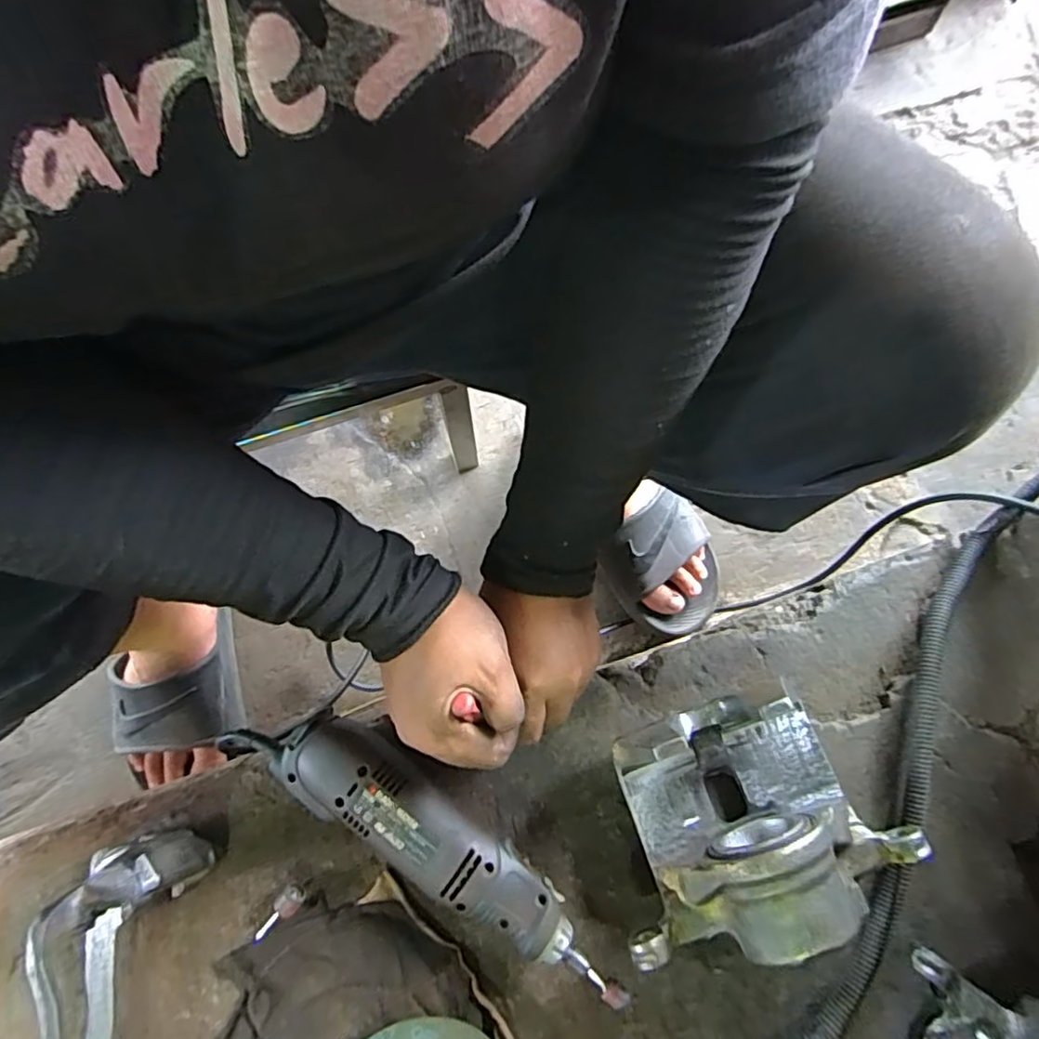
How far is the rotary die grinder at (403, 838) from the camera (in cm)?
37.8
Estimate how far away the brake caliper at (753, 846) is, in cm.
36.3
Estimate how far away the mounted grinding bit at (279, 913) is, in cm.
38.4
